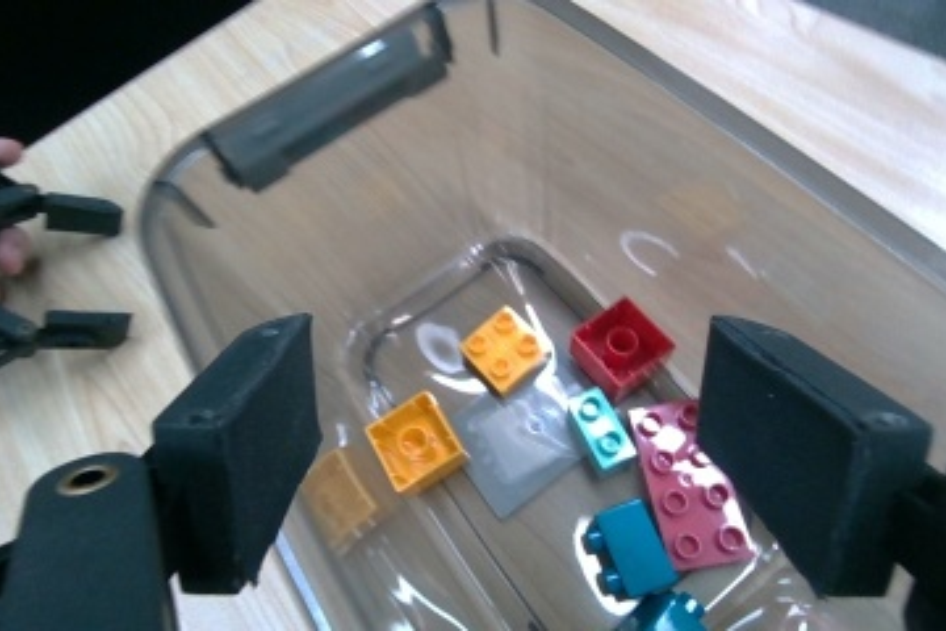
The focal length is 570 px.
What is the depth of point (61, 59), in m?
0.550
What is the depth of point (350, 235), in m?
0.258
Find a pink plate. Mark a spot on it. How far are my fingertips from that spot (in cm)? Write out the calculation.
Where the fingertips would meet: at (505, 348), depth ≈ 11.2 cm
Pink plate: at (692, 485), depth ≈ 22.2 cm
Ahead = object depth - fingertip depth = 22.2 - 11.2 = 11.0 cm
Right of the fingertips ≈ 8.2 cm
Down from the fingertips ≈ 6.0 cm
Straight-line distance = √(ahead² + right² + down²) = √(11.0² + 8.2² + 6.0²) = 15.0 cm
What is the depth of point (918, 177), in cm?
28.9
